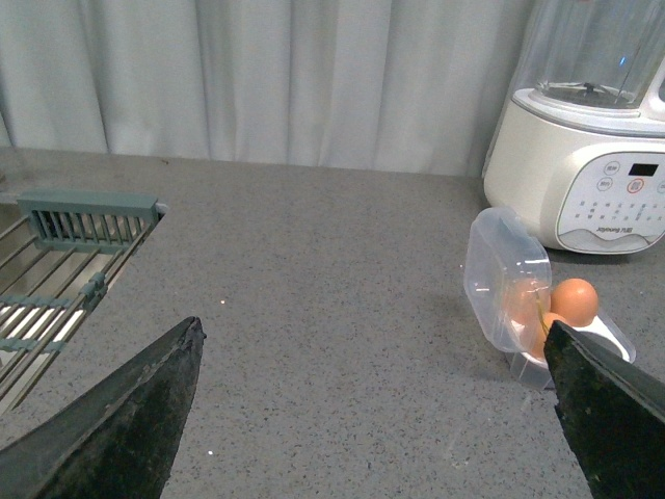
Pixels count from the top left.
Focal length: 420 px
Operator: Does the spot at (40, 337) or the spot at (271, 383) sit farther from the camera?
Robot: spot at (40, 337)
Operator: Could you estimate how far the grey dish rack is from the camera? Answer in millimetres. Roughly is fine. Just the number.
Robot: 578
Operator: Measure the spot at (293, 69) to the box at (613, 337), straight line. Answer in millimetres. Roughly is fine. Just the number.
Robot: 569
